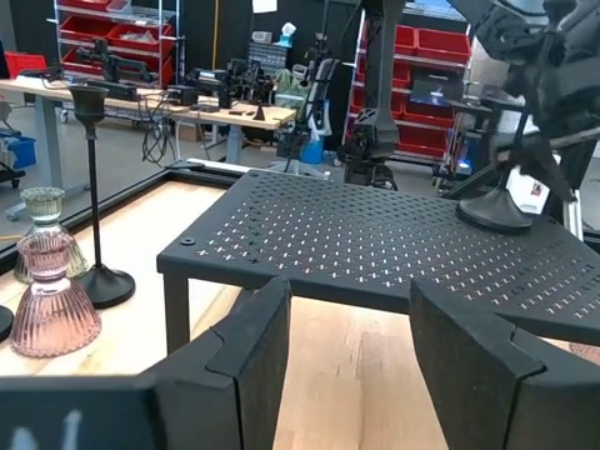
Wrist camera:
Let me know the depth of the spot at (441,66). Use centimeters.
It's about 419.3 centimeters away.
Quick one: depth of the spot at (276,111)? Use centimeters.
237.7 centimeters, roughly.
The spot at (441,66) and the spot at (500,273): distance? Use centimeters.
roughly 448.4 centimeters
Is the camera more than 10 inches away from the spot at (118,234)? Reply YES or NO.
YES
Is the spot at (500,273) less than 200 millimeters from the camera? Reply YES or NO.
NO
